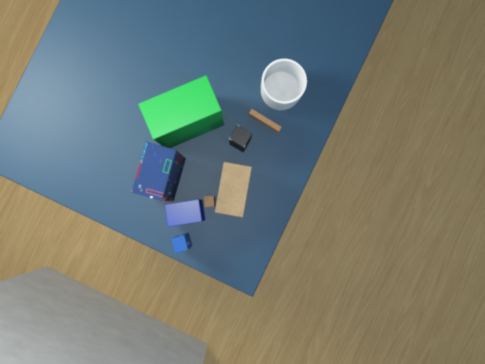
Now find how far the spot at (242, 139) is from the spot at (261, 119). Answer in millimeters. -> 97 mm
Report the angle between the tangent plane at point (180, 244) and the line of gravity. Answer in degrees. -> 90 deg
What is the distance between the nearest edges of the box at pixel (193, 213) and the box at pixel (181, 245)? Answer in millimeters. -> 21 mm
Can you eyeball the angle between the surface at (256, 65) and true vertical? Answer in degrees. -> 90 deg
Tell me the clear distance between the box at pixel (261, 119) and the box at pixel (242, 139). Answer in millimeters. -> 41 mm
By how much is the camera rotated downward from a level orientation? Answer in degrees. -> 88 deg
